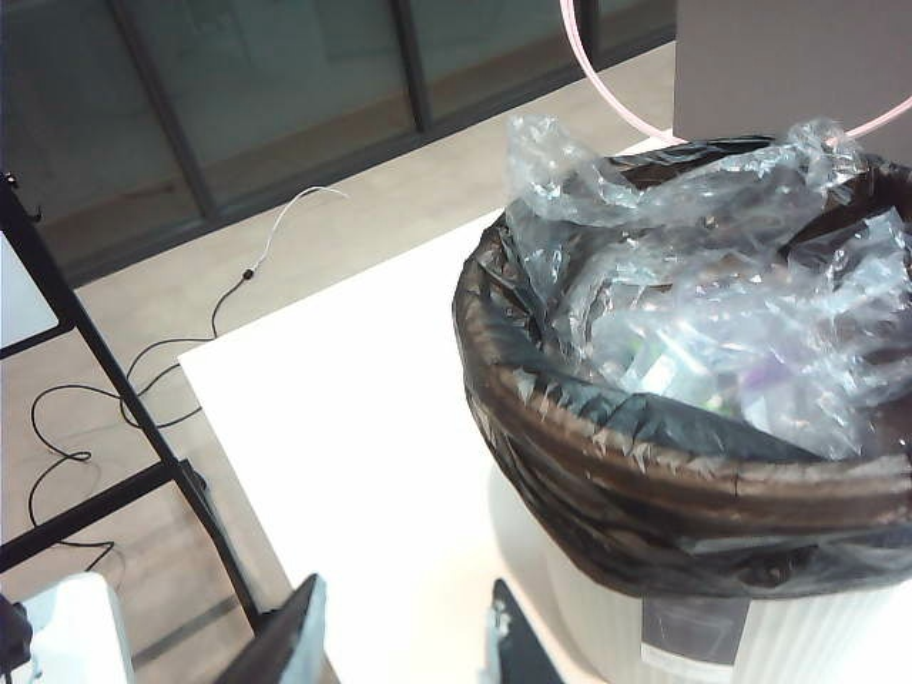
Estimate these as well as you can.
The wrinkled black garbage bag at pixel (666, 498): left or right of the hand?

Pretty sure it's right.

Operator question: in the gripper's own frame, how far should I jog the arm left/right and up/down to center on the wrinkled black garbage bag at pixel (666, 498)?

The gripper should go 7.2 centimeters to the right and 7.0 centimeters down.

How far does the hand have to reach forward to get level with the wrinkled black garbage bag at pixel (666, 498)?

Roughly 9.0 centimeters ahead of the tips.

